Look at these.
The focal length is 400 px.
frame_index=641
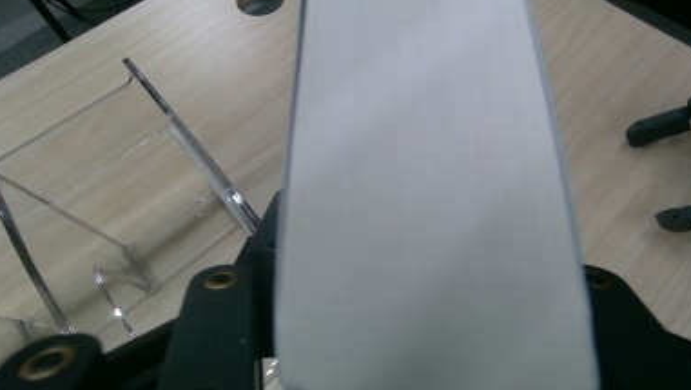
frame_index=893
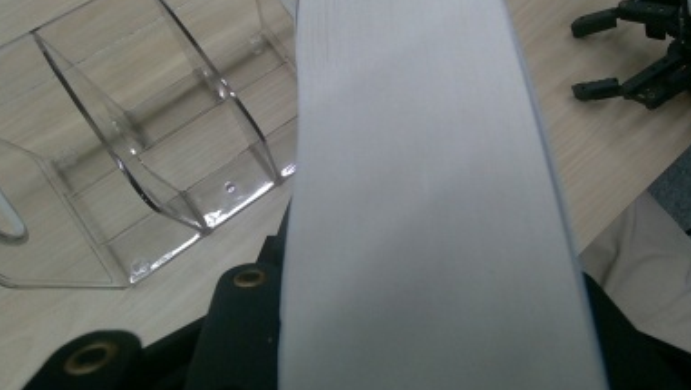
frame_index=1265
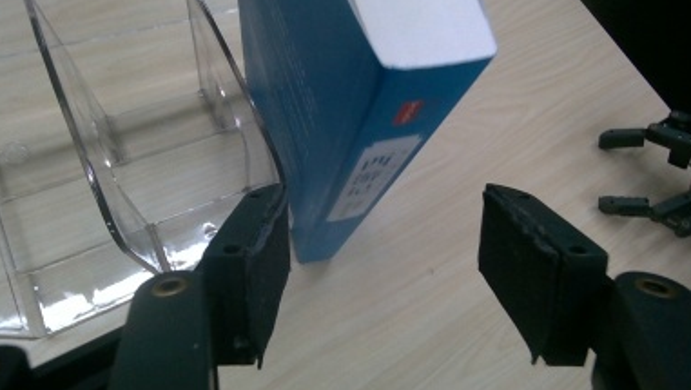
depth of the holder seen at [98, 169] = 183 millimetres
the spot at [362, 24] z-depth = 82 millimetres
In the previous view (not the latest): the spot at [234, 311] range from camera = 71 millimetres
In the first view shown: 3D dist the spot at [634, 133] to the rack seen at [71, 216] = 402 millimetres
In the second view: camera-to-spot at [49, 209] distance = 345 millimetres
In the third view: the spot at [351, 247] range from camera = 320 millimetres
